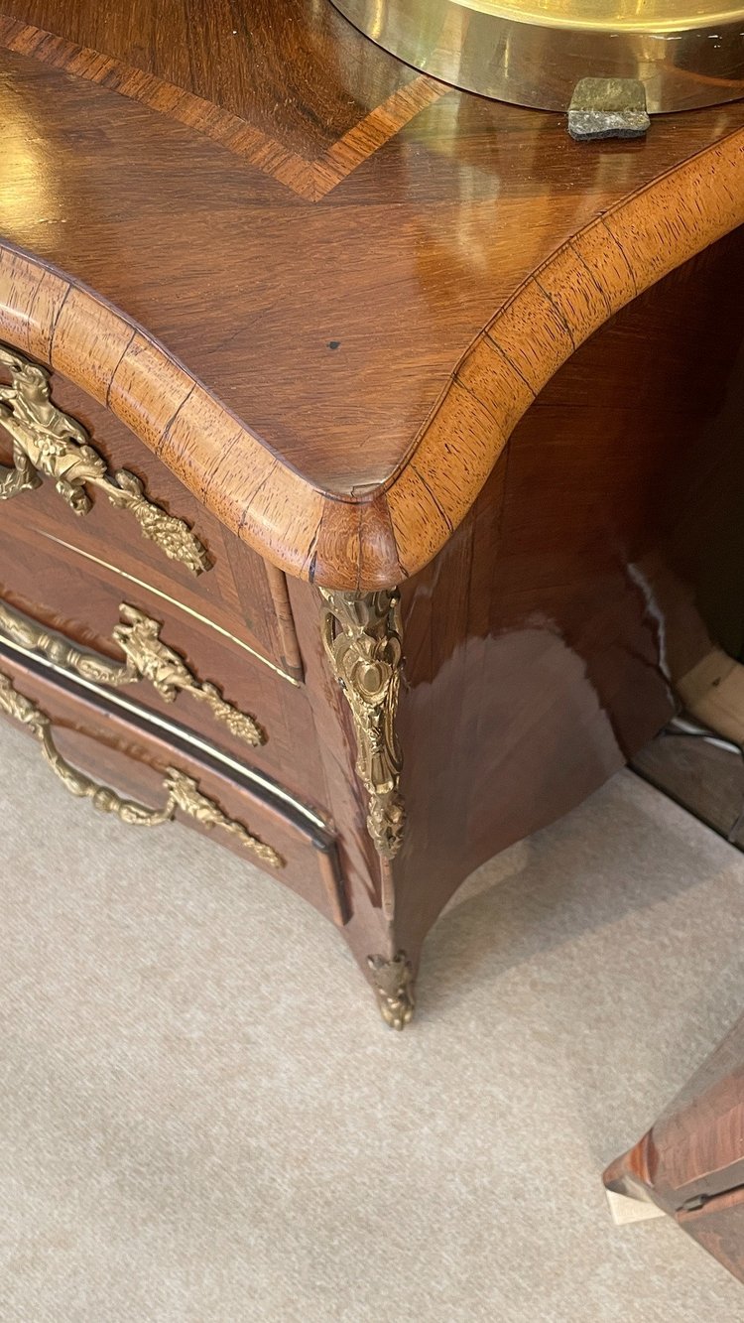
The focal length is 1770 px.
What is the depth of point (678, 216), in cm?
101.3
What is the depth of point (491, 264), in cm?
99.0
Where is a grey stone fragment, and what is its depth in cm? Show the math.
Position in the image: (608, 108)
Edge pixels: (568, 114), (645, 104)
Size in the image = sqrt((645 - 568)^2 + (114 - 104)^2) = 78 px
Real size: about 4.5 cm
Distance = focal length * real size / size in the image = 1770 * 4.5 / 78 = 102.1 cm
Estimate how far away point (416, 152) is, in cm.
104.9
